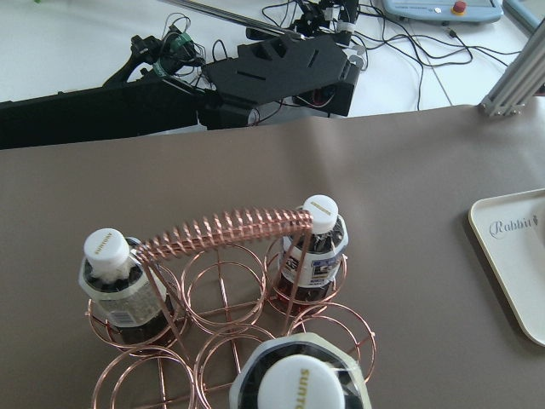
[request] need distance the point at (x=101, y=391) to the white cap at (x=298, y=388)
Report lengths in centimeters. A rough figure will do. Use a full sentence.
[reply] The point at (x=101, y=391) and the white cap at (x=298, y=388) are 38 cm apart.
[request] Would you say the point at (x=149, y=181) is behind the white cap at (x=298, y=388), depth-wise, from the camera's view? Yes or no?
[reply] yes
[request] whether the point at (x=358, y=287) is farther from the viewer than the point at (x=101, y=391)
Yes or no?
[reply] yes
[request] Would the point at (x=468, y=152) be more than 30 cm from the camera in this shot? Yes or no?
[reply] yes
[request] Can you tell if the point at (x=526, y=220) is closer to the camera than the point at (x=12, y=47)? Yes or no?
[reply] yes
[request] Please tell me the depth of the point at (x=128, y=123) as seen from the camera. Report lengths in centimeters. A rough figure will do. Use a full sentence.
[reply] From where the picture was taken, the point at (x=128, y=123) is about 67 cm away.
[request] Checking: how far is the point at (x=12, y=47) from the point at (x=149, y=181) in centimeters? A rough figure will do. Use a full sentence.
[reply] A string stretched from the point at (x=12, y=47) to the point at (x=149, y=181) would measure 53 cm.
